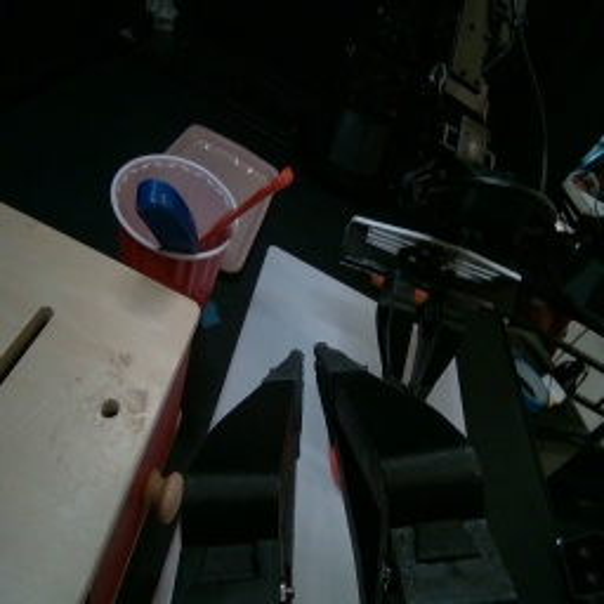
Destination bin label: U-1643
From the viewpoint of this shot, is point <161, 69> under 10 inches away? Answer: No.
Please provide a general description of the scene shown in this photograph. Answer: The photograph shows a dimly lit, dark work surface viewed from above a black two-fingered gripper. Several household items, a pale sheet and a wooden-topped piece with a round knob are arranged around it. Further robotic equipment and cables are visible in the background.
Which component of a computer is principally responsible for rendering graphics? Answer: The graphics processing unit (GPU)
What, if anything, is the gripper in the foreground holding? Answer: The gripper in the foreground does not appear to be holding anything.
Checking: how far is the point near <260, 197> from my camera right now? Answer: 9.7 inches.
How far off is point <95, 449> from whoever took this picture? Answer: 6.7 inches.
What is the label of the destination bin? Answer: The destination bin is labelled U-1643.
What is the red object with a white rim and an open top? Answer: A plastic cup
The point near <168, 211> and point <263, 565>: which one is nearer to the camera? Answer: Point <263, 565>.
